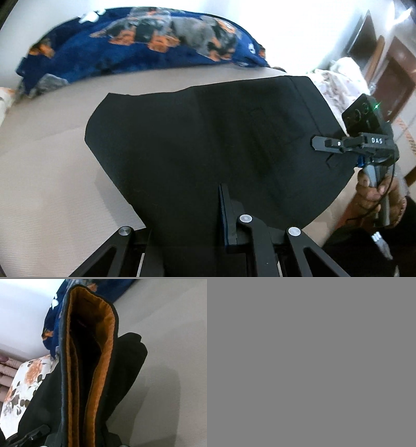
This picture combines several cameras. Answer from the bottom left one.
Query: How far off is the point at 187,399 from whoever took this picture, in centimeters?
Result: approximately 13.4 cm
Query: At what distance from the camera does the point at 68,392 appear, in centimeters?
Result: approximately 7.2 cm
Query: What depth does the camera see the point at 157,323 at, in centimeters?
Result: approximately 22.1 cm
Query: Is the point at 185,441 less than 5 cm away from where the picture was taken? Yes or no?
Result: no
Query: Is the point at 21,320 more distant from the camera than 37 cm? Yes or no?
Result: yes
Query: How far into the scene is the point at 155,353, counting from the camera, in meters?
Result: approximately 0.203 m
